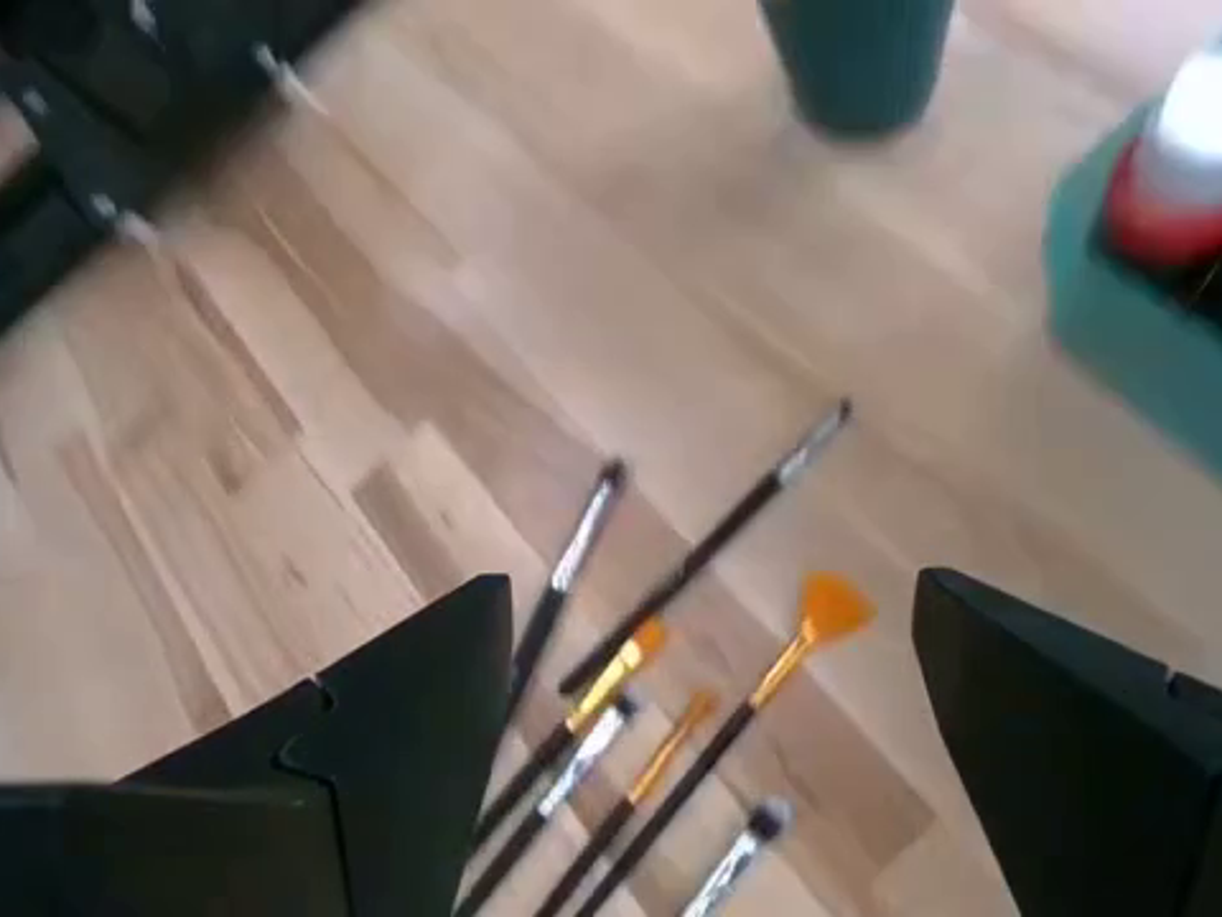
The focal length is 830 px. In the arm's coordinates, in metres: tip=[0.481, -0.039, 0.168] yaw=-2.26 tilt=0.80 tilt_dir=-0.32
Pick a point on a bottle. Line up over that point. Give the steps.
Bottle: pixel (1190, 177)
Spot straight below the gripper: (872, 705)
Error right in the picture ≈ 0.091 m
Error up in the picture ≈ 0.105 m
Picture right, in the arm's axes = (cos(yaw), sin(yaw)) = (cos(-2.26), sin(-2.26)) = (-0.636, -0.772)
Picture up, in the arm's axes = (-sin(yaw), cos(yaw)) = (0.772, -0.636)
Move = error right · picture right + error up · picture up = 0.091 · (-0.636, -0.772) + 0.105 · (0.772, -0.636) = (0.023, -0.137) m
Goal = tip + move = (0.481, -0.039) + (0.023, -0.137) = (0.504, -0.176) m
Length of the move = √(0.023² + (-0.137)²) = 0.139 m
Lined up to begin with (within 0.02 m)? 0.139 ≥ 0.02, so no
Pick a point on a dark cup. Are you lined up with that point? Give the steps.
Dark cup: pixel (856, 47)
Spot straight below the gripper: (872, 705)
Error right in the picture ≈ 0.021 m
Error up in the picture ≈ 0.203 m
Picture right, in the arm's axes = (cos(yaw), sin(yaw)) = (cos(-2.26), sin(-2.26)) = (-0.636, -0.772)
Picture up, in the arm's axes = (-sin(yaw), cos(yaw)) = (0.772, -0.636)
Move = error right · picture right + error up · picture up = 0.021 · (-0.636, -0.772) + 0.203 · (0.772, -0.636) = (0.143, -0.145) m
Goal = tip + move = (0.481, -0.039) + (0.143, -0.145) = (0.624, -0.184) m
Length of the move = √(0.143² + (-0.145)²) = 0.204 m
Lined up (within 0.02 m)? 0.204 ≥ 0.02, so no
